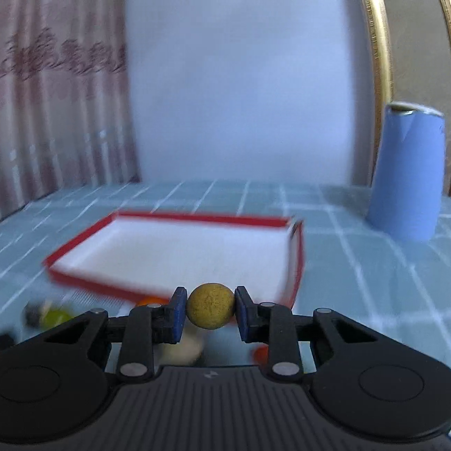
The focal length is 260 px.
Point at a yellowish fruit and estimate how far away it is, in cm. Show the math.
Position in the image: (210, 306)
Opposite edges: (210, 283), (210, 329)
Size in pixels = 329 - 283 = 46 px
True size ≈ 2.3 cm
Distance from the camera = focal length · true size / size in pixels = 260 · 2.3 / 46 = 13.0 cm
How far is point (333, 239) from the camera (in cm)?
37.2
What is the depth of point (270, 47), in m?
0.865
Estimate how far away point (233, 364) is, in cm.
19.8
